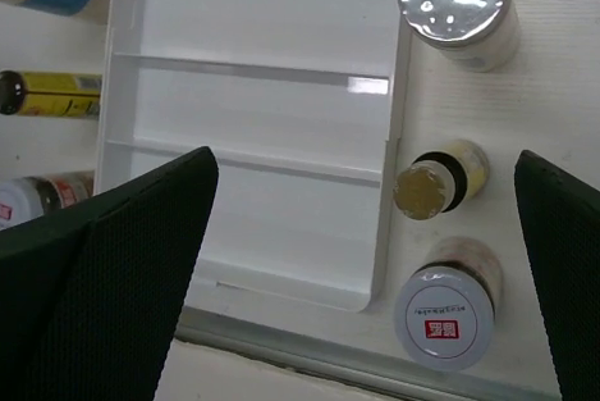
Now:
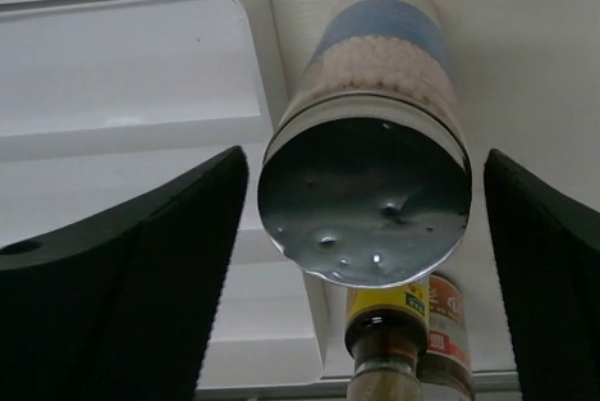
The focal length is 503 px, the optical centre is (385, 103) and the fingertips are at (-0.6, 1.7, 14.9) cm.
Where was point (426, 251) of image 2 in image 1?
[477, 17]
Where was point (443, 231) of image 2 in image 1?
[490, 4]
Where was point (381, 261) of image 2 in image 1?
[452, 22]
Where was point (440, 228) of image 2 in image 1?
[487, 1]
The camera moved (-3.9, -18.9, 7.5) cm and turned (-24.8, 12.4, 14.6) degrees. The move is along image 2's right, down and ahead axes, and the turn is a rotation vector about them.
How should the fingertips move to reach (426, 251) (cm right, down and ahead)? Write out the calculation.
Match in image 1: (477, 17)
Lens distortion: small
Corrected for the turn = (477, 17) rotated by (24.8, -12.4, -14.6) degrees = (313, -249)
Disparity in y = -249 - 251 = -500 px
Pixels from centre = -249 - 103 = -352 px
Depth = (focal length * move down - pixels from centre * move ahead) / disparity = (503 * (-18.9) - (-352) * 7.5) / (-500) = (-9506.7 - (-2640)) / (-500) = -6866.7 / (-500) = 13.7 cm
Right of the camera = (x - centre x) * depth / focal length = (426 - 385) * 13.7 / 503 = 1.1 cm
Down from the camera = (y - centre y) * depth / focal length = (251 - 103) * 13.7 / 503 = 4.0 cm
From the fingertips = (right, down, depth) - fingertips = (1.1, 4.0, 13.7) - (-0.6, 1.7, 14.9) = (1.7, 2.3, -1.2) cm
Between the fingers? maybe
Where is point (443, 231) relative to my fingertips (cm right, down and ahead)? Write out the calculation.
Match in image 1: (490, 4)
Lens distortion: small
Corrected for the turn = (490, 4) rotated by (24.8, -12.4, -14.6) degrees = (324, -271)
Disparity in y = -271 - 231 = -502 px
Pixels from centre = -271 - 103 = -374 px
Depth = (focal length * move down - pixels from centre * move ahead) / disparity = (503 * (-18.9) - (-374) * 7.5) / (-502) = (-9506.7 - (-2805)) / (-502) = -6701.7 / (-502) = 13.3 cm
Right of the camera = (x - centre x) * depth / focal length = (443 - 385) * 13.3 / 503 = 1.5 cm
Down from the camera = (y - centre y) * depth / focal length = (231 - 103) * 13.3 / 503 = 3.4 cm
From the fingertips = (right, down, depth) - fingertips = (1.5, 3.4, 13.3) - (-0.6, 1.7, 14.9) = (2.1, 1.7, -1.6) cm
Between the fingers? maybe
